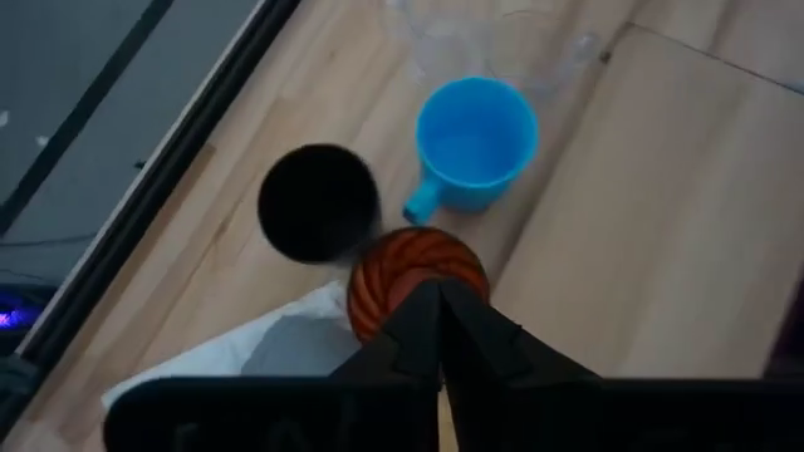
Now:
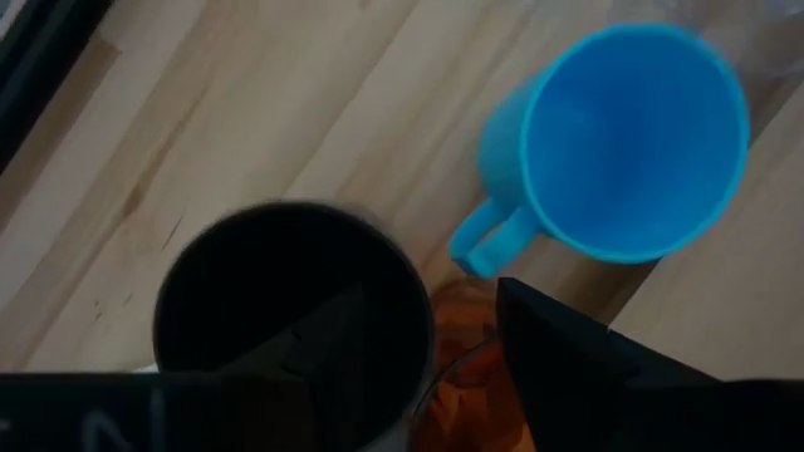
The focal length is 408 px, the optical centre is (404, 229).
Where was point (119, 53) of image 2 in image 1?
[216, 151]
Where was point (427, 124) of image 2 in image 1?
[390, 163]
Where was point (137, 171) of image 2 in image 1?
[224, 213]
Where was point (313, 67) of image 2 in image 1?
[321, 142]
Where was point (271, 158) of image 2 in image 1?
hidden
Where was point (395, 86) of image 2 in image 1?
[368, 145]
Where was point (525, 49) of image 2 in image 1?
hidden
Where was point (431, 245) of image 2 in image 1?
hidden
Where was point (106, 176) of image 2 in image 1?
[206, 218]
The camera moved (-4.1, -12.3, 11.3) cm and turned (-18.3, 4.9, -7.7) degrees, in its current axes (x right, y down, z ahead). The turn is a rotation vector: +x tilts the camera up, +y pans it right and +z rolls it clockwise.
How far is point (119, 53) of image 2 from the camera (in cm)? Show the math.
Same point in image 1: (216, 151)
Lens distortion: small
Without the rotation = (216, 151) rotated by (18.3, -4.9, 7.7) degrees = (166, -40)
Disparity in y = -40 - 53 = -93 px
Pixels from centre = -40 - 229 = -269 px
Depth = (focal length × move down - pixels from centre × move ahead) / disparity = (408 × (-12.3) - (-269) × 11.3) / (-93) = (-5018.4 - (-3039.7)) / (-93) = -1978.7 / (-93) = 21.3 cm
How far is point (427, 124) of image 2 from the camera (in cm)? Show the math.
Same point in image 1: (390, 163)
Lens distortion: small
Without the rotation = (390, 163) rotated by (18.3, -4.9, 7.7) degrees = (371, 12)
Disparity in y = 12 - 124 = -112 px
Pixels from centre = 12 - 229 = -217 px
Depth = (focal length × move down - pixels from centre × move ahead) / disparity = (408 × (-12.3) - (-217) × 11.3) / (-112) = (-5018.4 - (-2452.1)) / (-112) = -2566.3 / (-112) = 22.9 cm
